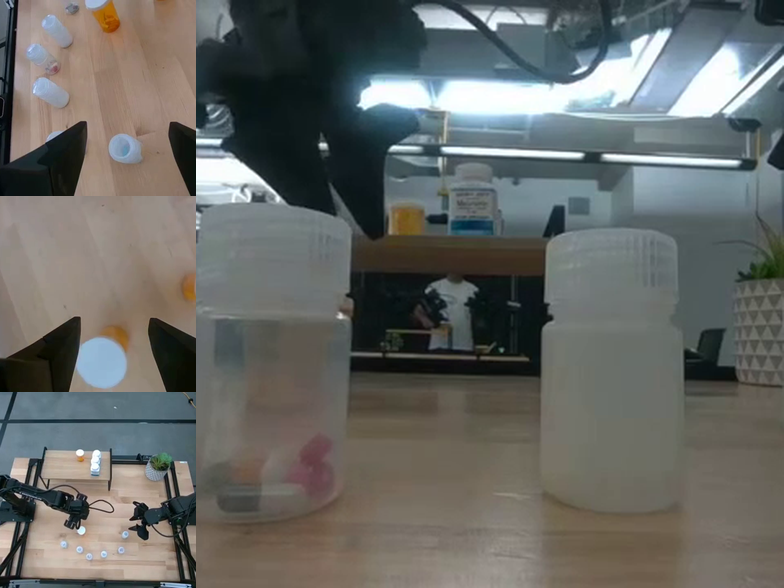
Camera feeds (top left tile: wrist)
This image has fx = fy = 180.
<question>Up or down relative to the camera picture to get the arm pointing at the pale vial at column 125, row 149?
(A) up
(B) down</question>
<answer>(B) down</answer>
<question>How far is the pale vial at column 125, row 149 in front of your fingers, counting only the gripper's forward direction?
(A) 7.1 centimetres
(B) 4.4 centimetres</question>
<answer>(A) 7.1 centimetres</answer>
